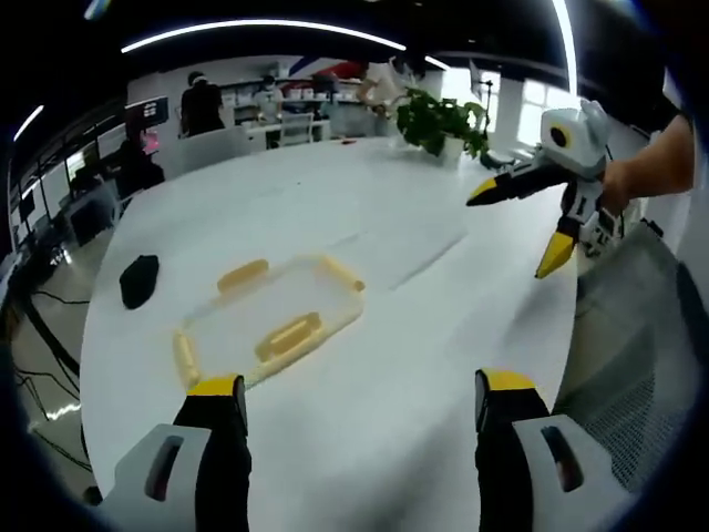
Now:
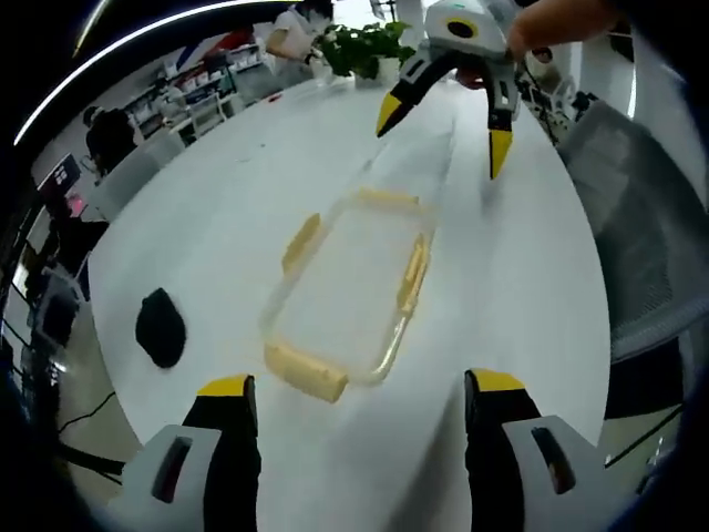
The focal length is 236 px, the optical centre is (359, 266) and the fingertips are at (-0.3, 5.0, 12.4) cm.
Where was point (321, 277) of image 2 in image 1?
[242, 310]
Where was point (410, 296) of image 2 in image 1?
[276, 359]
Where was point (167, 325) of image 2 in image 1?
[143, 282]
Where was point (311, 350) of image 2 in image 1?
[200, 352]
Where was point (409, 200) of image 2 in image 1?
[351, 282]
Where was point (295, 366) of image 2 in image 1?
[180, 351]
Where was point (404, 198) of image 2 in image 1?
[349, 279]
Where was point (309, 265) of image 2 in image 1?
[243, 298]
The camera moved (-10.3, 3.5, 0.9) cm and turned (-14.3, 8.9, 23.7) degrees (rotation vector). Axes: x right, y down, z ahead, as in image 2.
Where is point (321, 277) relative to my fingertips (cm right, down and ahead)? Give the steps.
Match in image 1: (242, 310)
Lens distortion: too large to triangulate
Depth by eye ≈ 20.2 cm
Right of the camera = (x - centre x) · depth / focal length = (321 - 359) · 20.2 / 236 = -3.3 cm
Down from the camera = (y - centre y) · depth / focal length = (277 - 266) · 20.2 / 236 = 0.9 cm
Offset = (right, down, depth) - fingertips = (-3.3, 0.9, 20.2) - (-0.3, 5.0, 12.4) = (-3.0, -4.1, 7.8) cm
Would closing now pinch that exact spot? no
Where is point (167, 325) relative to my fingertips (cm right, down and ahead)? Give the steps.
Match in image 1: (143, 282)
Lens distortion: too large to triangulate
Depth by eye ≈ 17.2 cm
Right of the camera ≈ -19.3 cm
Down from the camera ≈ 5.9 cm
Offset = (right, down, depth) - fingertips = (-19.3, 5.9, 17.2) - (-0.3, 5.0, 12.4) = (-19.0, 0.9, 4.8) cm
Would closing now pinch that exact spot? no
